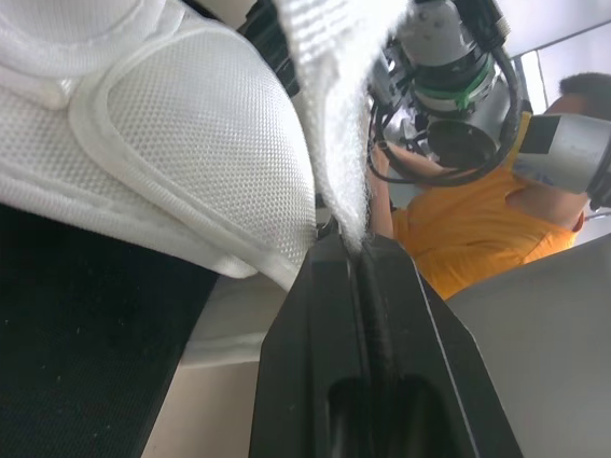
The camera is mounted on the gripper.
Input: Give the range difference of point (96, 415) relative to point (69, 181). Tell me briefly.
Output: Estimated 3.1 cm.
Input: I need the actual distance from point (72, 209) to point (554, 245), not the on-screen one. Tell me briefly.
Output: Approximately 95.3 cm.
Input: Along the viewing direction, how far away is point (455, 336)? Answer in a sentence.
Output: Point (455, 336) sits about 6.2 cm away.
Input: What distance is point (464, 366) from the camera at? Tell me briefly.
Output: 5.8 cm or so.
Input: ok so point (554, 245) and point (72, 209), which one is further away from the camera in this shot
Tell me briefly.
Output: Farther: point (554, 245)
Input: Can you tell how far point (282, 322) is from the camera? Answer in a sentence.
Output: I'd say 6.6 cm.
